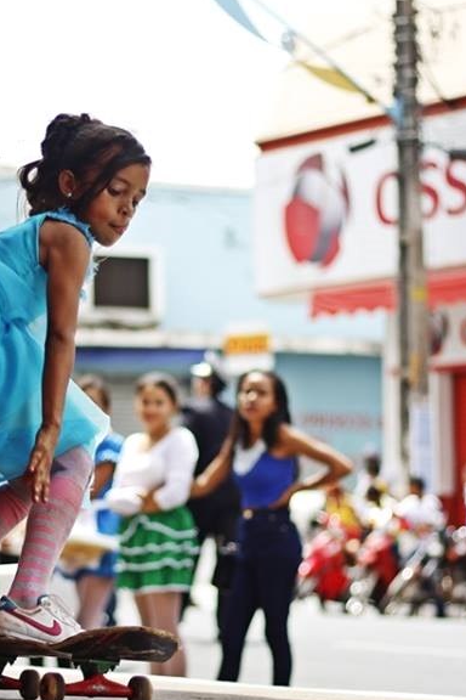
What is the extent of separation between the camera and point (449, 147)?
2643 cm

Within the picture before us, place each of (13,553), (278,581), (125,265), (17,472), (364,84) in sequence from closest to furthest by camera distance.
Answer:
(17,472), (278,581), (13,553), (364,84), (125,265)

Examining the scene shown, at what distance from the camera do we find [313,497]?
3357 cm

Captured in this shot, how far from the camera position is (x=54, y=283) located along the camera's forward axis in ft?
18.0

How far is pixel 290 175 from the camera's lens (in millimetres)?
29488

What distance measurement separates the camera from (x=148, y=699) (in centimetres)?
527

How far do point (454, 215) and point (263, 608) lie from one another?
17.2m

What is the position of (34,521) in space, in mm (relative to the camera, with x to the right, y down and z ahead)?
(-504, 436, 5546)

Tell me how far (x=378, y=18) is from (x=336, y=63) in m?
0.83

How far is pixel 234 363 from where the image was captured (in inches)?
1104

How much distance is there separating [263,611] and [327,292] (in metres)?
19.7

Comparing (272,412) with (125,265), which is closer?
(272,412)

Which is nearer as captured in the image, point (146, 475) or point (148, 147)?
point (148, 147)

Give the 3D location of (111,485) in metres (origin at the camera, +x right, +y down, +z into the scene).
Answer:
(-0.69, 0.76, 12.33)

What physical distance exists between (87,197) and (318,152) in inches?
922

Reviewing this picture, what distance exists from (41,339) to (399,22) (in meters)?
19.4

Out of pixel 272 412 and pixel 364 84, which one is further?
pixel 364 84

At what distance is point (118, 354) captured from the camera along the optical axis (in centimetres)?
4296

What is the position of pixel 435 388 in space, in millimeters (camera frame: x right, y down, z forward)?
(2713, 514, 29506)

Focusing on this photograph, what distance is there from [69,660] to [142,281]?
38.4m

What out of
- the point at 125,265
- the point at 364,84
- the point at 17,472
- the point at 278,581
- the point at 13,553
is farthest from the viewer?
the point at 125,265

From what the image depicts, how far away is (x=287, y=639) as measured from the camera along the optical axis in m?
9.97

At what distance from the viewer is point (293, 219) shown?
96.8ft
